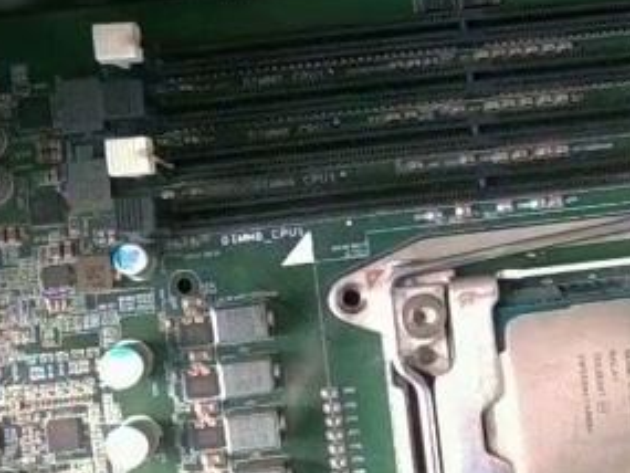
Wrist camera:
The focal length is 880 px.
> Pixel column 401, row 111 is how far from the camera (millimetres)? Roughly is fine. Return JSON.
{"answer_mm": 173}
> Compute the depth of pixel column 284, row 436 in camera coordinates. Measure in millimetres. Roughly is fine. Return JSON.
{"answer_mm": 168}
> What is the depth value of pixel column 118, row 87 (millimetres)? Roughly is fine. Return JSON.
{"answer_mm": 156}
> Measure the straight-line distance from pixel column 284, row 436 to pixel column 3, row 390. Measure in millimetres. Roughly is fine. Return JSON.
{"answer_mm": 56}
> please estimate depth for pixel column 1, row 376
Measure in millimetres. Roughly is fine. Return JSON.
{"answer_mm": 175}
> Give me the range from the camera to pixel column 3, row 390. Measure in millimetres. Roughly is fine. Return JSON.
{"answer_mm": 174}
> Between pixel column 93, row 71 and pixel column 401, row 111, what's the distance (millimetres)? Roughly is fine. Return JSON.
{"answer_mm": 61}
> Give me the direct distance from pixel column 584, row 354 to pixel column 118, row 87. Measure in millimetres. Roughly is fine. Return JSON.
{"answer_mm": 98}
